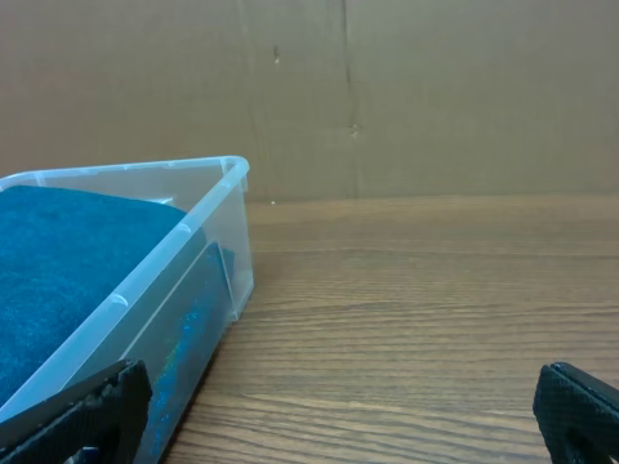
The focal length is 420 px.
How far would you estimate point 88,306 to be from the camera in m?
0.257

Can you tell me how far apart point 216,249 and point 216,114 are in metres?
0.370

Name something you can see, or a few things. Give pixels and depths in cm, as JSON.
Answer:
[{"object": "brown cardboard wall", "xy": [449, 90], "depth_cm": 55.4}]

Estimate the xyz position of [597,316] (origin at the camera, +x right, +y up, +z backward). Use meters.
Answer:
(0.249, -0.073, -0.341)

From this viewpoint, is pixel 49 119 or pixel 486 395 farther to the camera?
pixel 49 119

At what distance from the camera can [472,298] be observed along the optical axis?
15.24 inches

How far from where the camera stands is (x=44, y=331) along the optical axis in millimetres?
232

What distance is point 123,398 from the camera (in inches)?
3.48

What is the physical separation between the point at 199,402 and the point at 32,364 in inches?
5.60

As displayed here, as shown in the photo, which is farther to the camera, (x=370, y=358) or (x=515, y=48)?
(x=515, y=48)

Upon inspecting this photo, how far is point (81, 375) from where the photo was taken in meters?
0.192

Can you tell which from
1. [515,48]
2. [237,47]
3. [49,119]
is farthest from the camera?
[49,119]

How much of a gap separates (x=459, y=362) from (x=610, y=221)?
31.1 centimetres

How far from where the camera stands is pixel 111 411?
0.084 meters

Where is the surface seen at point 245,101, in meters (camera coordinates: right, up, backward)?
(-0.093, 0.194, -0.628)

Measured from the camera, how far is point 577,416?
0.247 feet

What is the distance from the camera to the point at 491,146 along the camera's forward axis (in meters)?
0.570

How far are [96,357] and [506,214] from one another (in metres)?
0.486
